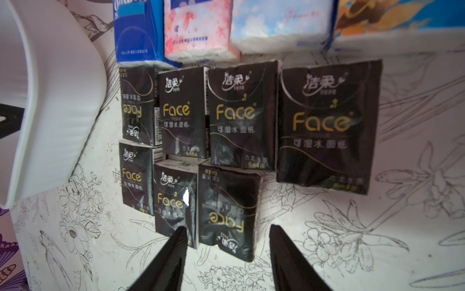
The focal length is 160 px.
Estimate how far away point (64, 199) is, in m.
0.281
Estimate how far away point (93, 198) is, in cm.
23.9
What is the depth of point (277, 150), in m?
0.101
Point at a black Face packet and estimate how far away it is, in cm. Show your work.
Position in the image: (243, 87)
Opposite edges: (210, 113), (275, 115)
Size in the image = √((275 - 210)² + (115 - 113)²) = 65 px
True size ≈ 4.3 cm
Distance from the camera = focal length × true size / size in the image = 160 × 4.3 / 65 = 10.6 cm
